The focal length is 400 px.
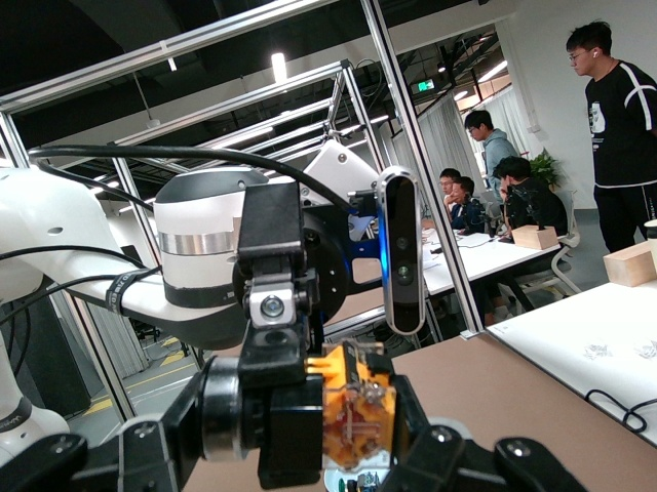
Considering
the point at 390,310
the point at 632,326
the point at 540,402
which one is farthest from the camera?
the point at 632,326

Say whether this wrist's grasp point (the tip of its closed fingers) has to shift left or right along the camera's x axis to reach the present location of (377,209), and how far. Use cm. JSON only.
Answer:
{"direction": "right", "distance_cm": 3.6}

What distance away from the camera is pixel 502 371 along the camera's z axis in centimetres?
102.6

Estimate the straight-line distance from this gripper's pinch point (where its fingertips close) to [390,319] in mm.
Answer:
77

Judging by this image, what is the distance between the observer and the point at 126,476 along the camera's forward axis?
92 mm

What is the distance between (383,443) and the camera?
0.429 feet

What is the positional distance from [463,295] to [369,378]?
1267 millimetres

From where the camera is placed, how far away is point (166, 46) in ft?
4.206

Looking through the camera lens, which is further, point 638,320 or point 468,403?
point 638,320

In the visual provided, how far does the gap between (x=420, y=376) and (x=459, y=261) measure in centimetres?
40.9

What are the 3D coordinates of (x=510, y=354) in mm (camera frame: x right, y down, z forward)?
(496, 295, 1092)

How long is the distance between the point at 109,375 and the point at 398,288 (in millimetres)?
1283

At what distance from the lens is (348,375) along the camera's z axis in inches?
5.22

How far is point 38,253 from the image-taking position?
14.06 inches

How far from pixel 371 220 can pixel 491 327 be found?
1213mm

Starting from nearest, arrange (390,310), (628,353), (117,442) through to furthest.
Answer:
(117,442) < (390,310) < (628,353)

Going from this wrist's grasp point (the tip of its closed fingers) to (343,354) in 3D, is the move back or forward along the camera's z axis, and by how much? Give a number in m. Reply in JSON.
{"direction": "back", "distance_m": 0.021}

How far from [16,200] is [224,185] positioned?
238mm

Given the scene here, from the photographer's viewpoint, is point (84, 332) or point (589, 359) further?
point (84, 332)

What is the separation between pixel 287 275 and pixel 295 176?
7.6 centimetres

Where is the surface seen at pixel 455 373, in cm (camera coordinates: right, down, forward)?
(34.3, 34.9, 109.4)

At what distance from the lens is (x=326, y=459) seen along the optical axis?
139 mm

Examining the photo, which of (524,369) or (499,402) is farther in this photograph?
(524,369)

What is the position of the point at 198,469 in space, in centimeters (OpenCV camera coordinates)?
(-35.6, 59.9, 105.9)

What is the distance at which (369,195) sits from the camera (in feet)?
0.713

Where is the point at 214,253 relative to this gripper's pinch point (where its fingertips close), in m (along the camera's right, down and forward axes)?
(-0.064, -0.056, 0.092)

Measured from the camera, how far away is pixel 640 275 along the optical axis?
1.223 m
